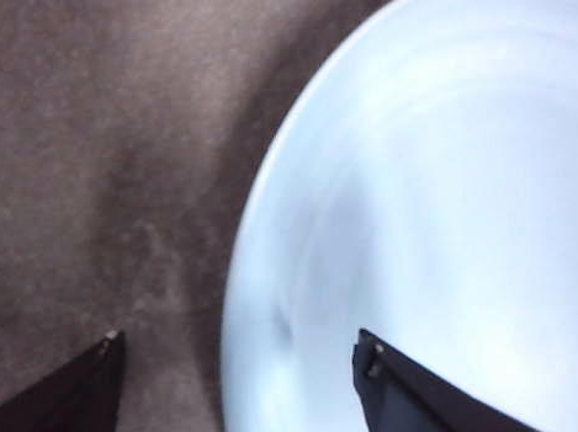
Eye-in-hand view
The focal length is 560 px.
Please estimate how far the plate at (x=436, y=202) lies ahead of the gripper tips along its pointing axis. ~4.3cm.
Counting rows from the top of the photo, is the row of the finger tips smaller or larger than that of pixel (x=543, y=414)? Smaller.
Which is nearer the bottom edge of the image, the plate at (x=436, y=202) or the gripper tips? The gripper tips.
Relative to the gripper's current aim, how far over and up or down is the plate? Right: 5.8cm, then up: 2.4cm.
